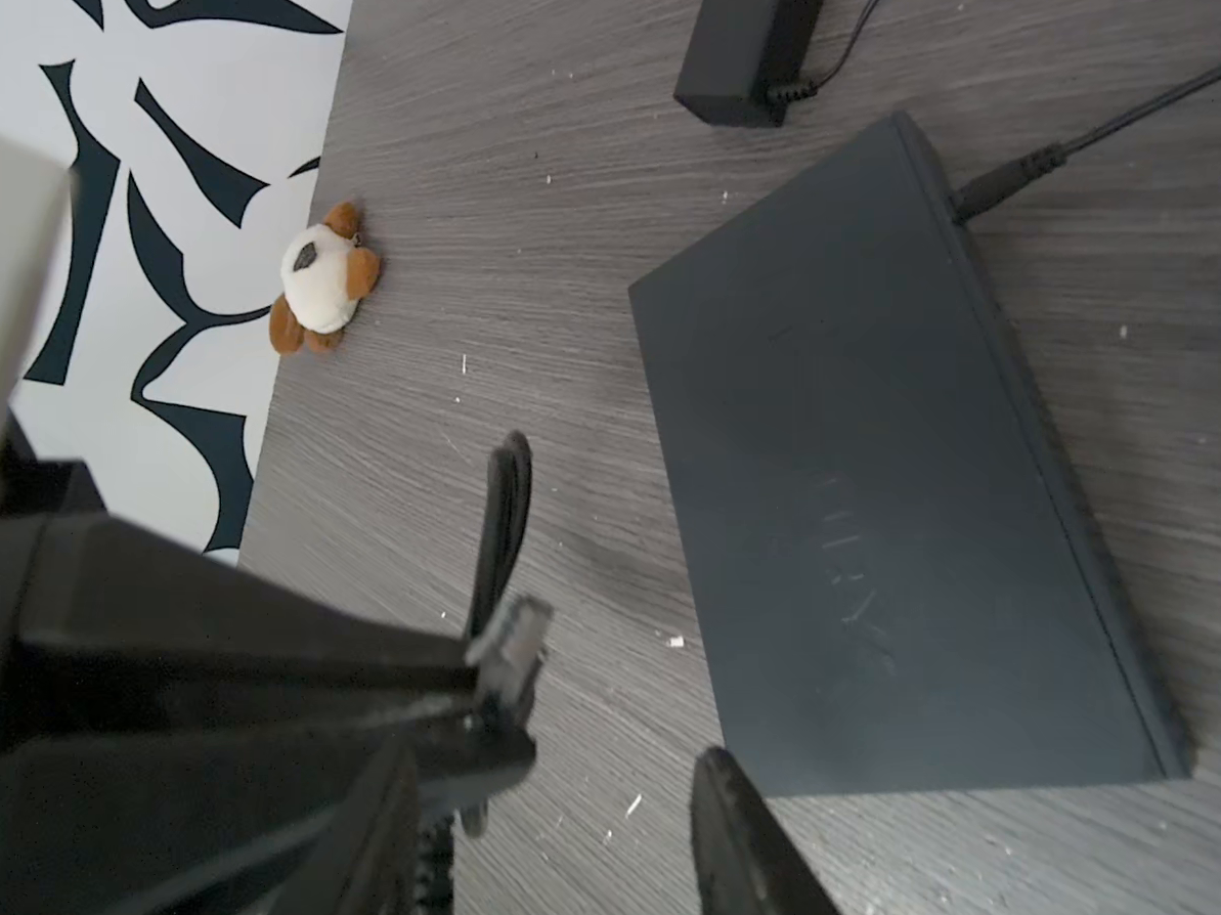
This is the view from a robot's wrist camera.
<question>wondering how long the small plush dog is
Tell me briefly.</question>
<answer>I'd say 10.1 cm.</answer>
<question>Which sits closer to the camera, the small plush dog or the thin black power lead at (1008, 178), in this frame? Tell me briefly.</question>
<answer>The thin black power lead is closer to the camera.</answer>
